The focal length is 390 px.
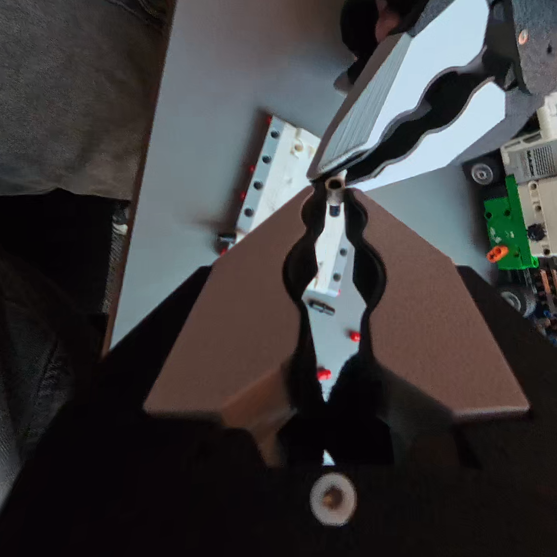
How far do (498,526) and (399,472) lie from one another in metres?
0.013

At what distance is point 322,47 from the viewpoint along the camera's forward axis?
0.765 feet

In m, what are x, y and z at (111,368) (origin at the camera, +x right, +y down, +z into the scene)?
(-0.029, 0.015, 0.079)

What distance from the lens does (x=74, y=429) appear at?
2.79 inches

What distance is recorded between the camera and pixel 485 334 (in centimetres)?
7.3

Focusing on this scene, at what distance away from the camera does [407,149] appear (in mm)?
150

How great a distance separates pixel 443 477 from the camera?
52 millimetres

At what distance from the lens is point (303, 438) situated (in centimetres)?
20.7

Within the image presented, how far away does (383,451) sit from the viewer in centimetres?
27.9

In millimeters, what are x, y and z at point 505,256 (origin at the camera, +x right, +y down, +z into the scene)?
(181, -18, 280)

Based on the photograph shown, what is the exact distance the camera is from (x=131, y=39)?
315mm

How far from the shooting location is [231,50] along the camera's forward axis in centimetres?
21.0

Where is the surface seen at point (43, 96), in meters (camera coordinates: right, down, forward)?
(-0.169, -0.138, 0.304)
